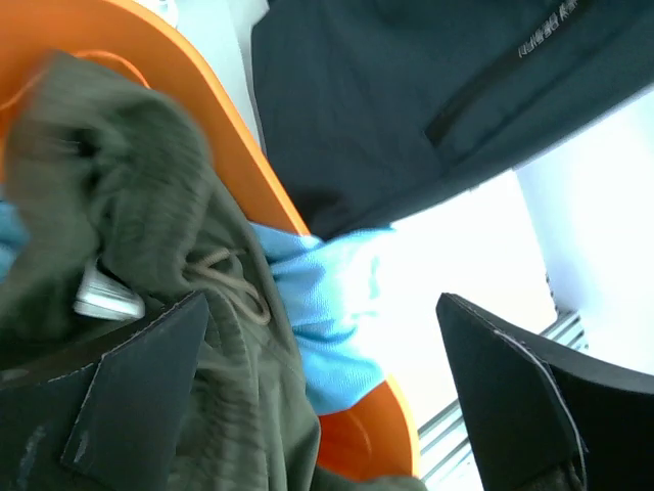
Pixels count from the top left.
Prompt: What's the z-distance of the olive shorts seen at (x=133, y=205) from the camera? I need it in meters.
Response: 0.202 m

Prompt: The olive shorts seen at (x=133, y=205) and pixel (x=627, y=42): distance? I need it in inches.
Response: 9.6 in

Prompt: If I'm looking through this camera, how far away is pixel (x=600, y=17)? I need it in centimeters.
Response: 18.1 cm

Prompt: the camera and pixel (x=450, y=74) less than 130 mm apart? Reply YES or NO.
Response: NO

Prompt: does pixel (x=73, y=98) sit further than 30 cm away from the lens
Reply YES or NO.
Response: NO

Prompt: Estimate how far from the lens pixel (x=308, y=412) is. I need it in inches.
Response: 10.5 in

